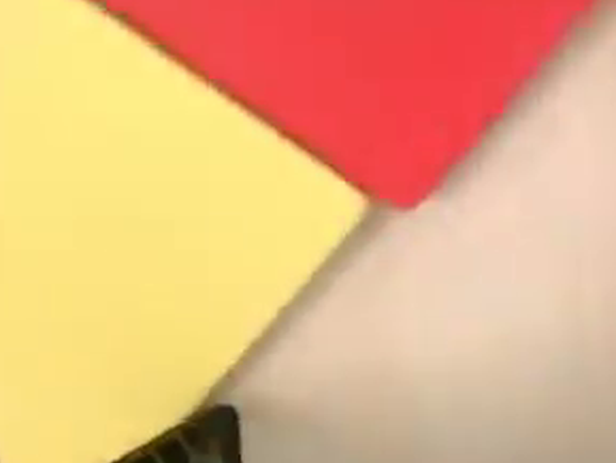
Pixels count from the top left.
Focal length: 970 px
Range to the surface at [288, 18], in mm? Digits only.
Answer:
96
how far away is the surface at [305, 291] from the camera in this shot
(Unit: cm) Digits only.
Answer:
12.0
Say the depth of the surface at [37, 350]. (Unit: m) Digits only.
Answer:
0.115
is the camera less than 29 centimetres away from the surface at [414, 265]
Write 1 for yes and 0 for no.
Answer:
1
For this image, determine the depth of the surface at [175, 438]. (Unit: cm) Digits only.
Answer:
11.3
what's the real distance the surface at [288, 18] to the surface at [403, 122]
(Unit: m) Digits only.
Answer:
0.016
